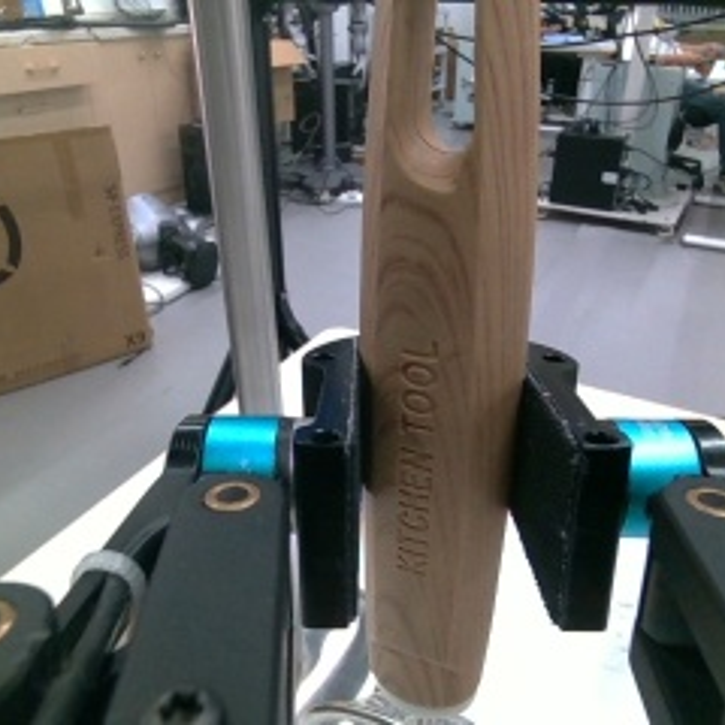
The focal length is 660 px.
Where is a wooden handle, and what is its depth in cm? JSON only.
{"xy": [451, 200], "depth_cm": 8.3}
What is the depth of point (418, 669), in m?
0.12
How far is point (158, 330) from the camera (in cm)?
213.1
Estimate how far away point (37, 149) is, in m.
1.60
